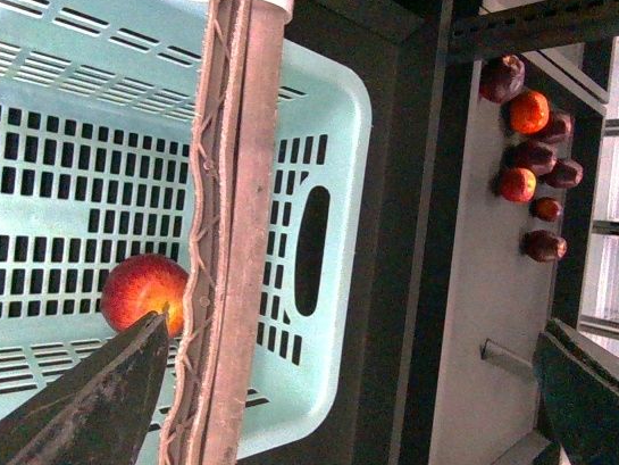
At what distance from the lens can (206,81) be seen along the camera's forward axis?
5.58 inches

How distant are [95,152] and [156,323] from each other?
0.348 metres

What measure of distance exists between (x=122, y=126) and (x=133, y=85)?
8.7 centimetres

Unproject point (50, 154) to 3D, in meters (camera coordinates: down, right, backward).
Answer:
(-0.065, -0.215, -0.374)

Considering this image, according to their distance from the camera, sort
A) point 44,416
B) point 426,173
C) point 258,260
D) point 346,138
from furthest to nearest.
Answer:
point 426,173 → point 346,138 → point 258,260 → point 44,416

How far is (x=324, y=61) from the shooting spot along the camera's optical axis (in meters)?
0.305

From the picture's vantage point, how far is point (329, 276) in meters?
0.364

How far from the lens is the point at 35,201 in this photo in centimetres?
37.1

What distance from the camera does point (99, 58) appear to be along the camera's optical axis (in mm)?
276

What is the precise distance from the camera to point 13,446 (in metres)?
0.061

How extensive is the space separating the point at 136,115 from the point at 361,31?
0.354 meters

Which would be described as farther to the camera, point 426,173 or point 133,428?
point 426,173

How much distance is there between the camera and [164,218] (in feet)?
1.446

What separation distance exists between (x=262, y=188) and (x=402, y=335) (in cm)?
52.2

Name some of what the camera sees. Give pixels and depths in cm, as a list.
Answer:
- apple (142, 290): 37.1 cm
- basket (333, 115): 34.8 cm

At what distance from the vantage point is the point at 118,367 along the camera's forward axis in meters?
0.080

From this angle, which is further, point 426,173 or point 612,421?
point 426,173

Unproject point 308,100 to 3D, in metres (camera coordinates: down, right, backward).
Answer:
(-0.100, -0.001, -0.343)
